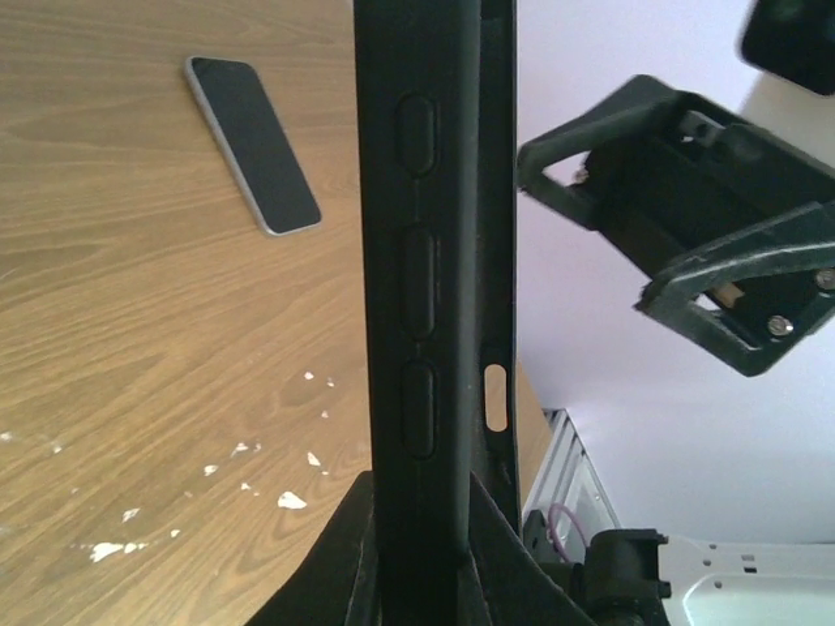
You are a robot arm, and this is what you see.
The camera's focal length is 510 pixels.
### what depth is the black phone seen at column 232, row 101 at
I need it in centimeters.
~39.9 centimeters

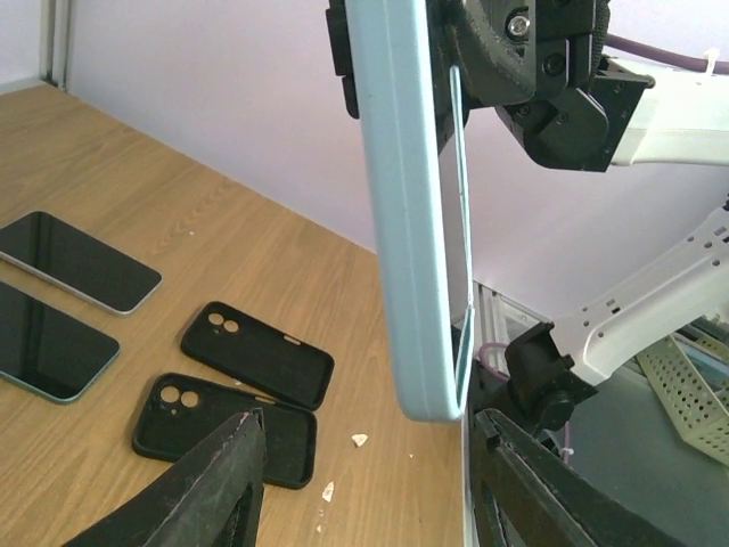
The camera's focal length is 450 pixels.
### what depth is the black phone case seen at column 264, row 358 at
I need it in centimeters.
~45.8 centimeters

